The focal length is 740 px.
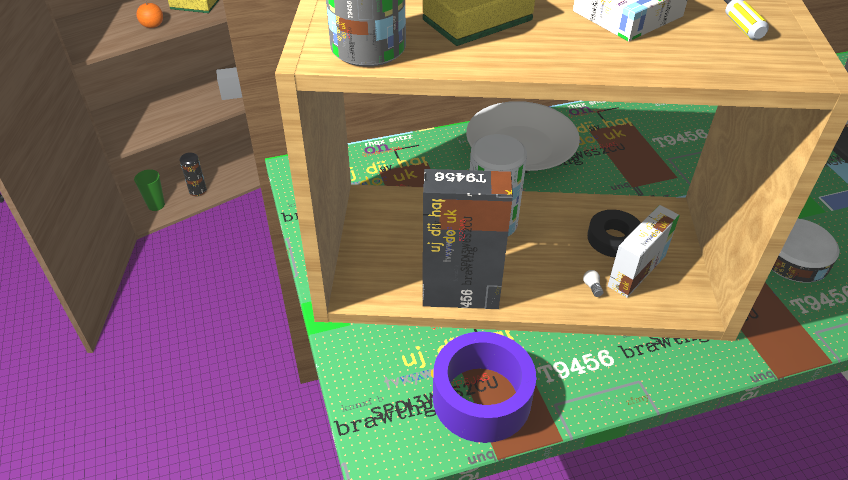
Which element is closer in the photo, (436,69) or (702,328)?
(436,69)

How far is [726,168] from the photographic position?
2.775ft

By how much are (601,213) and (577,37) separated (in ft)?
1.065

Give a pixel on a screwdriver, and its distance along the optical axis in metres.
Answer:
(747,19), 0.655 metres

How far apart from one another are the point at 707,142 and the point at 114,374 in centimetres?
148.9

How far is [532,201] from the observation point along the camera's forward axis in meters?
0.980

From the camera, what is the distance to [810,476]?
1625 mm

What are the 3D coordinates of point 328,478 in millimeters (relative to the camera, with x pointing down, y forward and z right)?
(523, 1614, -209)

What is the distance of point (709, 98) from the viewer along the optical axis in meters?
0.613

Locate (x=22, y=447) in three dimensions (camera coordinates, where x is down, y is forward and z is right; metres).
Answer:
(0.468, 1.662, -0.906)

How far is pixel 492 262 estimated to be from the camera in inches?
31.26

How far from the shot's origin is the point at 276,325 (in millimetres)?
1908

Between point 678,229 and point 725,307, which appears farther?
point 678,229

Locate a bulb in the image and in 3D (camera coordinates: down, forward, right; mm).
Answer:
(593, 282), at (50, 860, 198)

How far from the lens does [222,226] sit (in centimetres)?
216.2

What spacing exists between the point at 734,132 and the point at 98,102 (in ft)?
5.849

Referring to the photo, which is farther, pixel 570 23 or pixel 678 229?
pixel 678 229

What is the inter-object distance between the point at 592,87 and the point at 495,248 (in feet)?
0.736

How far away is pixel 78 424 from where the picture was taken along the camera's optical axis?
170.3cm
